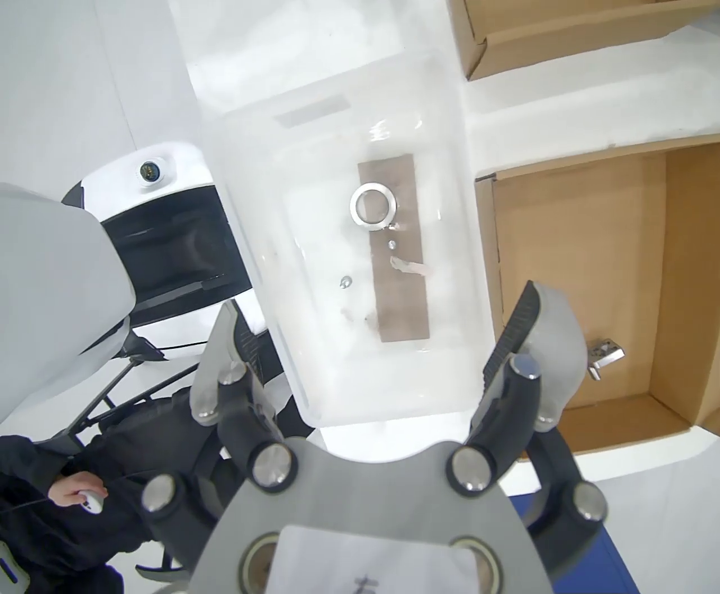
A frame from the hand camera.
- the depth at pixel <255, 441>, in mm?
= 66
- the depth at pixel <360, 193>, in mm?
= 293
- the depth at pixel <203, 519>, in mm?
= 62
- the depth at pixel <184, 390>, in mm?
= 773
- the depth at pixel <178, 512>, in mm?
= 59
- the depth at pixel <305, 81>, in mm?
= 269
